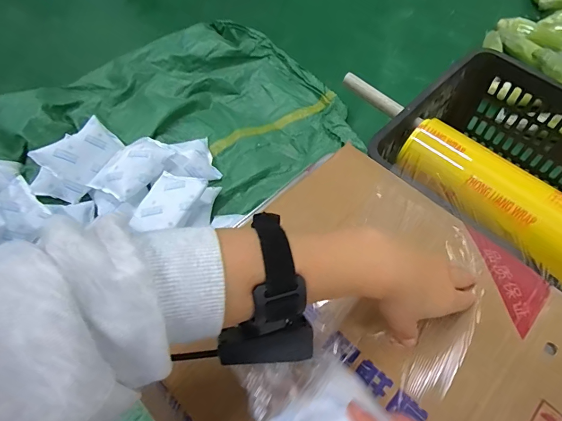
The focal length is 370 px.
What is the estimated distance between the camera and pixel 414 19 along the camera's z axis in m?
1.086

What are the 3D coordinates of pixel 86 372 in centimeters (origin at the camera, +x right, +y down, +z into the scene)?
(-9.2, 7.7, 18.0)

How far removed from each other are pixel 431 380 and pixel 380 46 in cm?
90.3

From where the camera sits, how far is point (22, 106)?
810 mm

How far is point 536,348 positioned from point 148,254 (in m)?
0.376

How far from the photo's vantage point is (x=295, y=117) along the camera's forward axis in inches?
35.31

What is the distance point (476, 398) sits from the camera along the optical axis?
13.30 inches

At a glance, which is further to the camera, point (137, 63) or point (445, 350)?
point (137, 63)

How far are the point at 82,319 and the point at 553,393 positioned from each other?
0.400 metres

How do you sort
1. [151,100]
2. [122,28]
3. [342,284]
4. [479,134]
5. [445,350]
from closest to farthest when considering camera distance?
[342,284] < [445,350] < [479,134] < [151,100] < [122,28]

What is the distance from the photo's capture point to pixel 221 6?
1320mm

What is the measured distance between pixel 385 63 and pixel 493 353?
0.825m

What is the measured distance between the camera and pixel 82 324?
0.582ft

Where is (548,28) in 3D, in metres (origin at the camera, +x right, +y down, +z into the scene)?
(0.723, -0.493, 0.980)

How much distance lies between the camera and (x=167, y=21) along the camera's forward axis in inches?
50.67

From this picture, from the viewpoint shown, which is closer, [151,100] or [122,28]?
[151,100]

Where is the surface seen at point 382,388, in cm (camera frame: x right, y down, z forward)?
(9.5, 16.6, 34.3)

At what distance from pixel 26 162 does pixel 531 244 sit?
94.3 centimetres

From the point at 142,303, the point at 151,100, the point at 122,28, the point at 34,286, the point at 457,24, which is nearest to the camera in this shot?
the point at 34,286

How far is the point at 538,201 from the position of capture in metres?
0.486

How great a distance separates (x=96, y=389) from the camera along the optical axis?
183 millimetres

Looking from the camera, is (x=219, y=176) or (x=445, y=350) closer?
(x=445, y=350)

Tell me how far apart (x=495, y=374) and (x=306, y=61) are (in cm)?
86.4
